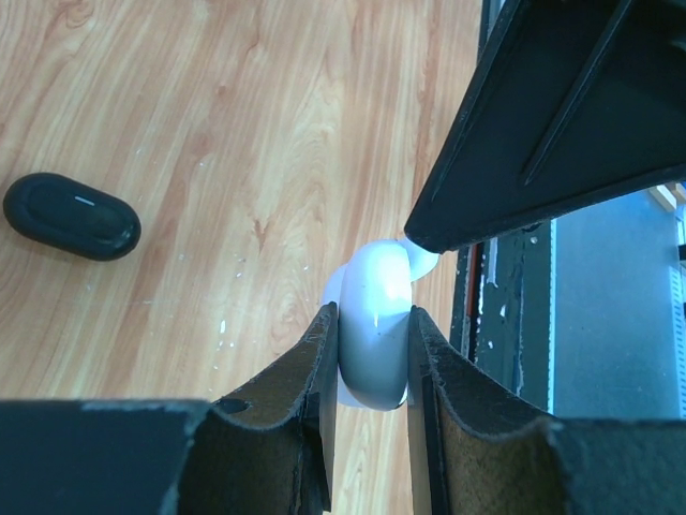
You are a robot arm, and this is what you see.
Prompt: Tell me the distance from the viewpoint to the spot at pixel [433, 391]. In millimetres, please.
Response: roughly 86mm

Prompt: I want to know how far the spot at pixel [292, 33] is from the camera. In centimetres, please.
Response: roughly 41cm

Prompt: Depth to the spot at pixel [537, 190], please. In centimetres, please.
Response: roughly 12cm

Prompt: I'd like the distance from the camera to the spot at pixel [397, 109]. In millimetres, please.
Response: roughly 461mm

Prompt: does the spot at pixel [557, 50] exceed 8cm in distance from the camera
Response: yes

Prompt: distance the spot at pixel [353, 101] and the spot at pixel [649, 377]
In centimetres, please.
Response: roughly 58cm

